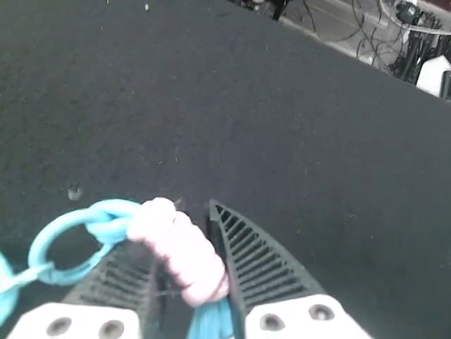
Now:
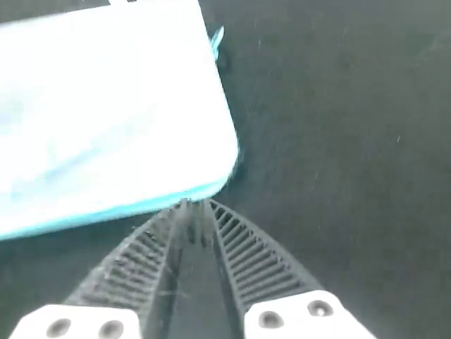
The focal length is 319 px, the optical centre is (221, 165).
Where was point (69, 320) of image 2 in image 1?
on the gripper
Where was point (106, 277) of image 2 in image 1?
on the gripper
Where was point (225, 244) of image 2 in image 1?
on the gripper
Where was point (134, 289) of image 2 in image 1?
on the gripper
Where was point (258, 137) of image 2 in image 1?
hidden
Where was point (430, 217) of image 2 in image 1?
out of view
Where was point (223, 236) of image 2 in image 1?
on the gripper
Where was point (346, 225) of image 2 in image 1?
out of view
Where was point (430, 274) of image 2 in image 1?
out of view
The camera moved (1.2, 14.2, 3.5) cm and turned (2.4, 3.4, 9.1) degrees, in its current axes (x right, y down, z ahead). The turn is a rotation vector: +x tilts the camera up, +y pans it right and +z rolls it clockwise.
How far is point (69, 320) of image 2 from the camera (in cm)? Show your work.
Match in image 1: it moves with the camera, so can't triangulate
Estimated depth ≈ 7.3 cm
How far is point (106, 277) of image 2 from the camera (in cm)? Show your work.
Match in image 1: it moves with the camera, so can't triangulate
Estimated depth ≈ 8.8 cm
